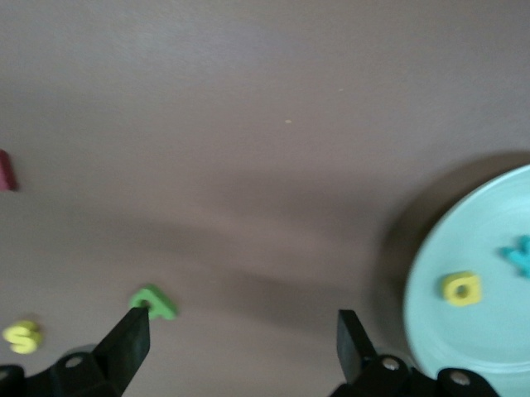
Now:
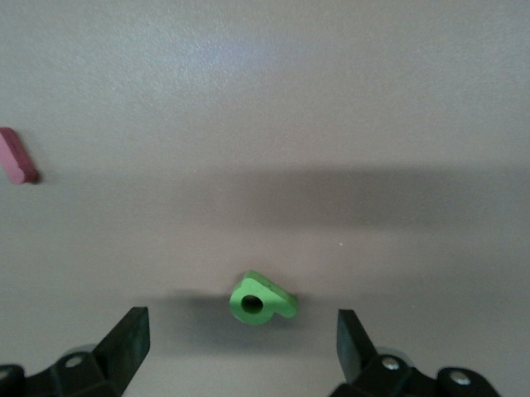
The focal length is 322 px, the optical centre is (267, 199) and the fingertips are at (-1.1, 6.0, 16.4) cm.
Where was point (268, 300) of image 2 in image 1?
[156, 305]
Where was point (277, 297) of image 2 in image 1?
[162, 304]
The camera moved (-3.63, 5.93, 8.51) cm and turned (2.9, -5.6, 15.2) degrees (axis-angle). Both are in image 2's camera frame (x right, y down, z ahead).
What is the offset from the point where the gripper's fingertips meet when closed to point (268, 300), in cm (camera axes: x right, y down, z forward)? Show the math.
Match in image 1: (156, 305)
Lens distortion: small
With the camera's turn undone = (156, 305) rotated by (-2.9, 5.6, -15.2) degrees = (221, 342)
Shift in x = 221 - 268 = -47 px
Pixels from centre = 221 - 267 = -46 px
Depth = (focal length · move right - pixels from centre · move ahead) / shift = (322 · (-3.63) - (-46) · 8.51) / (-47) = (-1168.86 - (-391.46)) / (-47) = -777.4 / (-47) = 16.5 cm
Right of the camera = (x - centre x) · depth / focal length = (268 - 267) · 16.5 / 322 = 0.1 cm
Down from the camera = (y - centre y) · depth / focal length = (300 - 199) · 16.5 / 322 = 5.2 cm
Offset = (right, down, depth) - fingertips = (0.1, 5.2, 16.5) - (-1.1, 6.0, 16.4) = (1.2, -0.8, 0.1) cm
If I closed now, would that point be between the fingertips? yes
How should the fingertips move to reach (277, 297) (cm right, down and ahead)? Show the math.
Match in image 1: (162, 304)
Lens distortion: small
With the camera's turn undone = (162, 304) rotated by (-2.9, 5.6, -15.2) degrees = (227, 339)
Shift in x = 227 - 277 = -50 px
Pixels from centre = 227 - 267 = -40 px
Depth = (focal length · move right - pixels from centre · move ahead) / shift = (322 · (-3.63) - (-40) · 8.51) / (-50) = (-1168.86 - (-340.4)) / (-50) = -828.46 / (-50) = 16.6 cm
Right of the camera = (x - centre x) · depth / focal length = (277 - 267) · 16.6 / 322 = 0.5 cm
Down from the camera = (y - centre y) · depth / focal length = (297 - 199) · 16.6 / 322 = 5.1 cm
Offset = (right, down, depth) - fingertips = (0.5, 5.1, 16.6) - (-1.1, 6.0, 16.4) = (1.6, -0.9, 0.2) cm
If I closed now, would that point be between the fingertips? yes
